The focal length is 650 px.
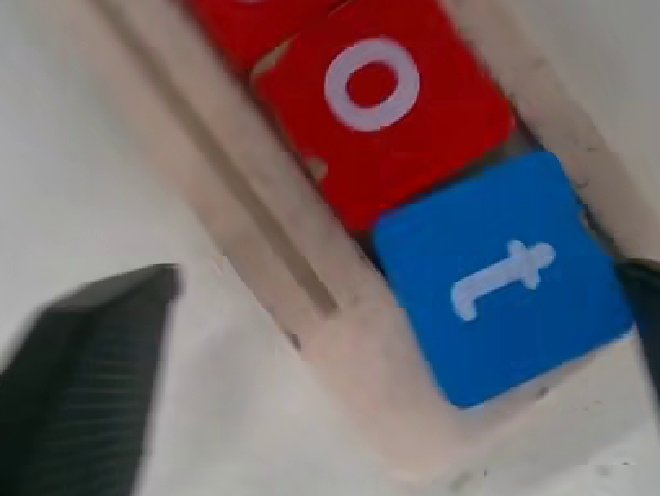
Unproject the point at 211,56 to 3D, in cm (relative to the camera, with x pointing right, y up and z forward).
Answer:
(-2.0, 3.2, 10.8)

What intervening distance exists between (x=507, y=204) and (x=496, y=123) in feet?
0.044

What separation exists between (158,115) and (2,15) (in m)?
0.048

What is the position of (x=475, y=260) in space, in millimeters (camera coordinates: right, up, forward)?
(23, -2, 99)

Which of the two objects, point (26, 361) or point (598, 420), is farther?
point (598, 420)

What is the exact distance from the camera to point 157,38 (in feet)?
0.358

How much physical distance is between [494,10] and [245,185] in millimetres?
52

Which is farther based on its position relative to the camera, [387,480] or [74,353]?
[387,480]

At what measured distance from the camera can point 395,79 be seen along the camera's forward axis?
0.333ft

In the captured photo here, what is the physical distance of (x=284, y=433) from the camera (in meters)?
0.125

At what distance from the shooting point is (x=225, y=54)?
10.7 cm

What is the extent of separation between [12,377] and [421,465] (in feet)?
0.226

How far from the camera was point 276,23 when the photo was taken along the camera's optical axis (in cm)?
10.4

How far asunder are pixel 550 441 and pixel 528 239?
0.045m

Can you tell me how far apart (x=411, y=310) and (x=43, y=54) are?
90mm

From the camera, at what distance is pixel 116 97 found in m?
0.112

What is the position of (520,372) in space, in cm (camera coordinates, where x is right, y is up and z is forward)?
(2.9, -1.9, 9.7)

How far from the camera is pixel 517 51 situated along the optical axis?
0.108 m

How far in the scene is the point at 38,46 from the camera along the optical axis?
0.425 feet

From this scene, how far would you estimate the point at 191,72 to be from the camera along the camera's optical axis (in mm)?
109

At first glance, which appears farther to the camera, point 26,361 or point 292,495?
point 292,495
